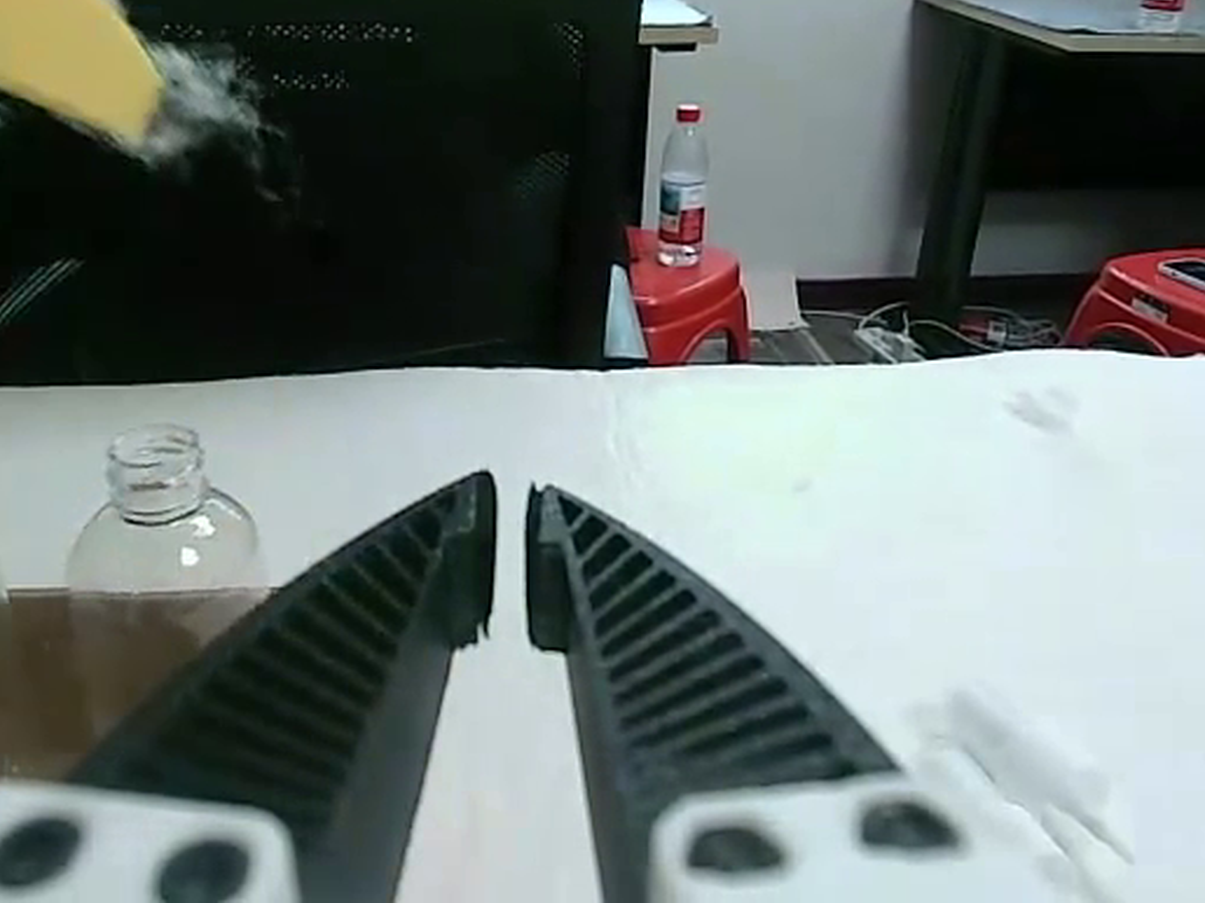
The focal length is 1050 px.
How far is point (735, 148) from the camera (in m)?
2.205
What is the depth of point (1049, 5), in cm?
187.4
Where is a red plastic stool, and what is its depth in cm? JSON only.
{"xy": [684, 305], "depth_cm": 146.4}
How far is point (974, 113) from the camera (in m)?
2.013
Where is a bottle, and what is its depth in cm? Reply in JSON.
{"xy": [684, 164], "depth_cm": 142.9}
